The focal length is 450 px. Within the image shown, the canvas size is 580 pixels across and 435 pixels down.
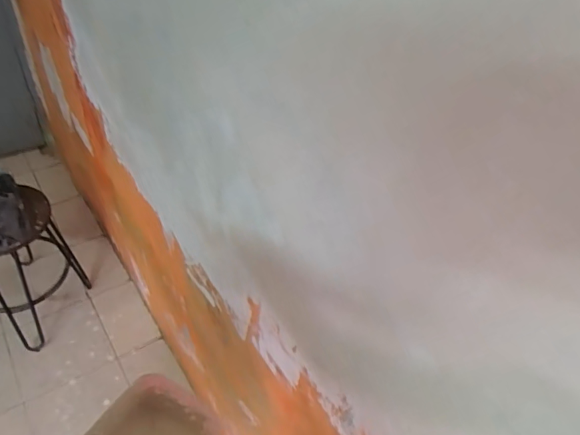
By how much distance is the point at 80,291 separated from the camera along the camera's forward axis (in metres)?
1.551

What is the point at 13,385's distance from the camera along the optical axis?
1.387 m

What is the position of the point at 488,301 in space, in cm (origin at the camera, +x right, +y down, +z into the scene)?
(14.0, 6.0, 32.3)

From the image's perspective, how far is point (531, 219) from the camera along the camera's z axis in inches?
10.84

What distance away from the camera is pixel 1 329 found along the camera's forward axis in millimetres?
1457

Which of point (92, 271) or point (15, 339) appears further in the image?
point (92, 271)

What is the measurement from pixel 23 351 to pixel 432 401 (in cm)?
145.9

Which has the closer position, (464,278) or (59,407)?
(464,278)

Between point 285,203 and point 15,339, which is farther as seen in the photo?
point 15,339

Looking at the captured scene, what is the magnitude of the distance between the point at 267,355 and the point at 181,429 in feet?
0.873

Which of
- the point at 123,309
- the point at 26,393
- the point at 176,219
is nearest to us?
the point at 176,219

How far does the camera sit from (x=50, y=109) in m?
1.899

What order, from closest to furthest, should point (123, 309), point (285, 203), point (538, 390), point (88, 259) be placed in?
1. point (538, 390)
2. point (285, 203)
3. point (123, 309)
4. point (88, 259)

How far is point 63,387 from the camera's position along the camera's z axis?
1.401 meters

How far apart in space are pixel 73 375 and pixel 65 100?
924mm

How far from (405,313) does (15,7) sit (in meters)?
1.860

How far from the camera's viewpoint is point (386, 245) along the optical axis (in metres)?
0.397

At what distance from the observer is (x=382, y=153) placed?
14.30 inches

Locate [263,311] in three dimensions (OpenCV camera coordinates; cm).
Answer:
(-4.2, 14.6, 69.6)

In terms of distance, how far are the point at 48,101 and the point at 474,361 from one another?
2.033 m

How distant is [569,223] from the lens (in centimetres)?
25.8

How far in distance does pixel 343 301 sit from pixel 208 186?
369mm

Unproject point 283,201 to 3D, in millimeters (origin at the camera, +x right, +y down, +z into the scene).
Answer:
(-8, -19, 514)
